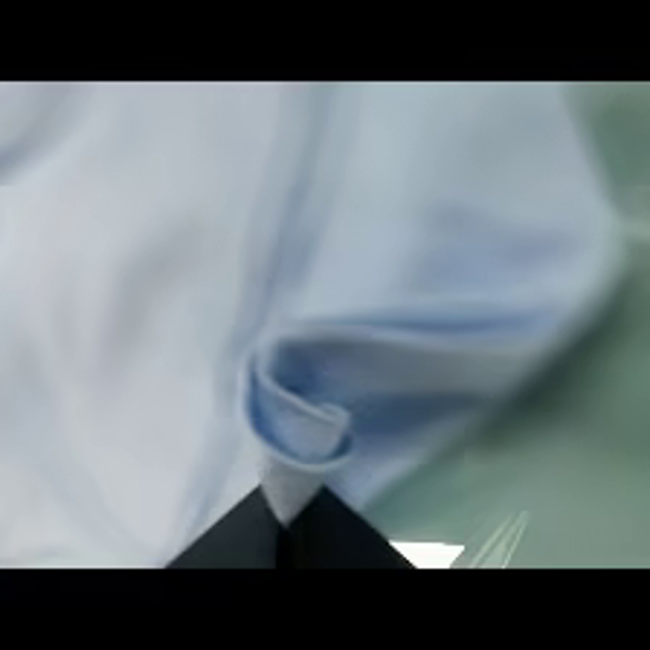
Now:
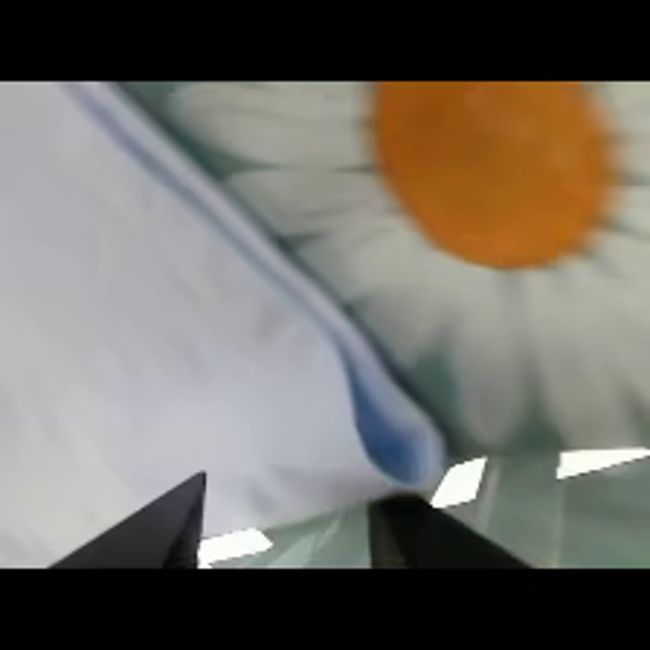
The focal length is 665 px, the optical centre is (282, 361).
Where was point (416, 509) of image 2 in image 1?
on the gripper
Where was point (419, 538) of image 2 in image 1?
on the gripper
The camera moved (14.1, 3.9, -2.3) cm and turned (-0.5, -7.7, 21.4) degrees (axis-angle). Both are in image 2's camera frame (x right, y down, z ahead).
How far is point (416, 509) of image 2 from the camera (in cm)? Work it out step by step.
Same point in image 1: it moves with the camera, so can't triangulate
Estimated depth ~ 16.5 cm
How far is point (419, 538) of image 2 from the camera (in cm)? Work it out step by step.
Same point in image 1: it moves with the camera, so can't triangulate
Estimated depth ~ 15.0 cm
